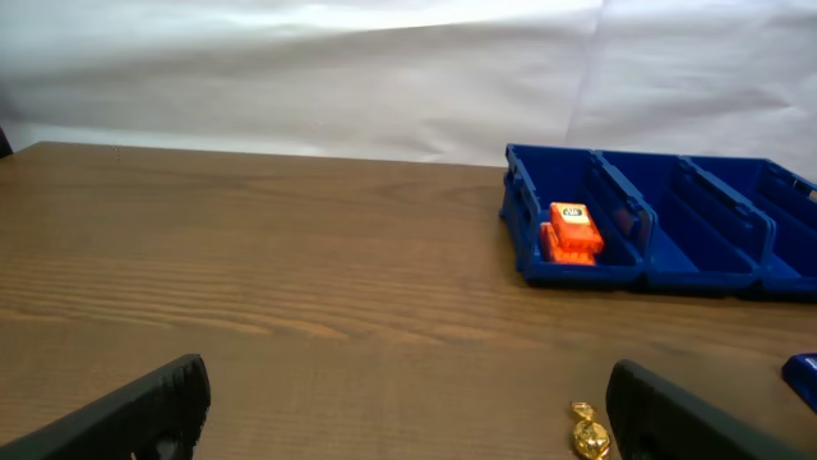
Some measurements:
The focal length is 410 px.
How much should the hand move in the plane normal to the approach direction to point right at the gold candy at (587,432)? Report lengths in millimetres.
right: 114, down: 152
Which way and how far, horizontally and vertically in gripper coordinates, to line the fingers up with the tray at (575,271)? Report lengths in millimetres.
right: 148, down: 121
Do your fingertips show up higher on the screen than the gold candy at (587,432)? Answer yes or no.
Yes.
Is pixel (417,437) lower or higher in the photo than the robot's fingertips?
Lower.
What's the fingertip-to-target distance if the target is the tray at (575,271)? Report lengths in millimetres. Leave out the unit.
312
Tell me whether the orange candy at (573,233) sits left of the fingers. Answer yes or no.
No.
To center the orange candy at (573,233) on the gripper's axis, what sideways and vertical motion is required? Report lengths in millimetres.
right: 155, down: 100
